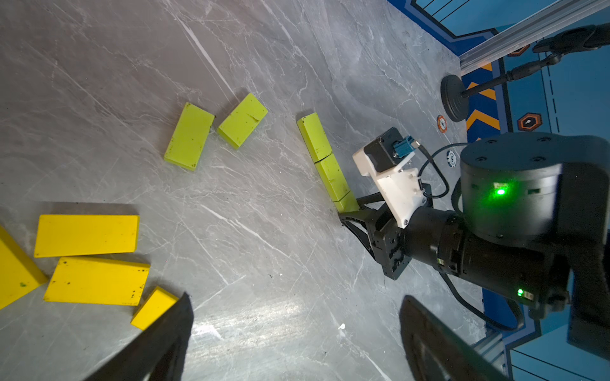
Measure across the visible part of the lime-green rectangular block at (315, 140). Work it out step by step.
True size ≈ 6.0 cm
Opposite edges: (306, 116), (323, 158)
Size in the image = √((323 − 306)² + (158 − 116)²) = 45 px
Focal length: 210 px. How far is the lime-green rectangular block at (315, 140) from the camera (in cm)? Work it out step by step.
Depth = focal length × true size ÷ size in the image = 210 × 6.0 ÷ 45 = 28.0 cm
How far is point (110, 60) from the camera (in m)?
0.202
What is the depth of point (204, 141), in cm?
22.4
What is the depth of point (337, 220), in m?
0.321
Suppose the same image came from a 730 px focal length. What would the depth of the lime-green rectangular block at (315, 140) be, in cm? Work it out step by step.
Depth = focal length × true size ÷ size in the image = 730 × 6.0 ÷ 45 = 97.3 cm
